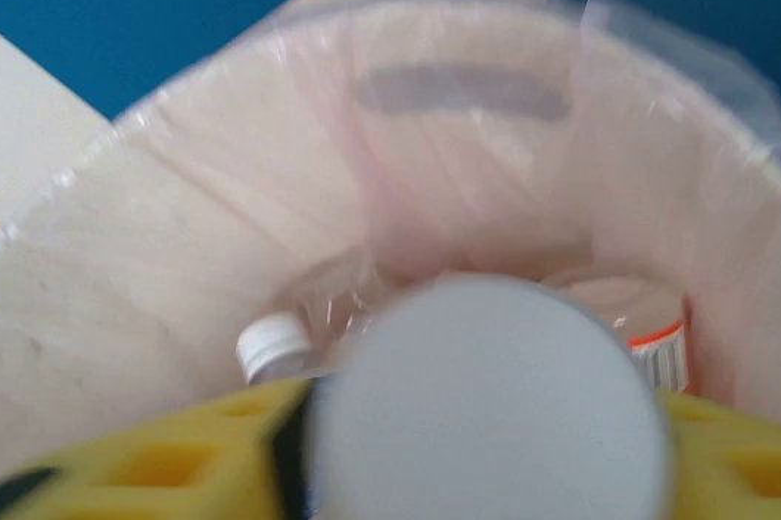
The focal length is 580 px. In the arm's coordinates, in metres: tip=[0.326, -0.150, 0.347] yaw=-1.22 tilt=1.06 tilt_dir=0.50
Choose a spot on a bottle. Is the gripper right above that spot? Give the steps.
Bottle: pixel (488, 408)
Spot straight below the gripper: (466, 408)
Offset right in the picture ≈ 0.010 m
Offset up in the picture ≈ -0.007 m
Picture right, in the arm's axes = (cos(yaw), sin(yaw)) = (cos(-1.22), sin(-1.22)) = (0.344, -0.939)
Picture up, in the arm's axes = (-sin(yaw), cos(yaw)) = (0.939, 0.344)
Move = offset right × picture right + offset up × picture up = 0.010 × (0.344, -0.939) + (-0.007) × (0.939, 0.344) = (-0.003, -0.012) m
New position = tip + move = (0.326, -0.150) + (-0.003, -0.012) = (0.323, -0.162) m
Length of the move = √((-0.003)² + (-0.012)²) = 0.012 m
Lined up (within 0.02 m)? 0.012 < 0.02, so yes
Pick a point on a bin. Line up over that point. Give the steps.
Bin: pixel (461, 187)
Spot straight below the gripper: (466, 408)
Offset right in the picture ≈ -0.035 m
Offset up in the picture ≈ 0.134 m
Picture right, in the arm's axes = (cos(yaw), sin(yaw)) = (cos(-1.22), sin(-1.22)) = (0.344, -0.939)
Picture up, in the arm's axes = (-sin(yaw), cos(yaw)) = (0.939, 0.344)
Move = offset right × picture right + offset up × picture up = -0.035 × (0.344, -0.939) + 0.134 × (0.939, 0.344) = (0.114, 0.079) m
New position = tip + move = (0.326, -0.150) + (0.114, 0.079) = (0.440, -0.071) m
Length of the move = √(0.114² + 0.079²) = 0.139 m
Lined up before moving (within 0.02 m)? 0.139 ≥ 0.02, so no
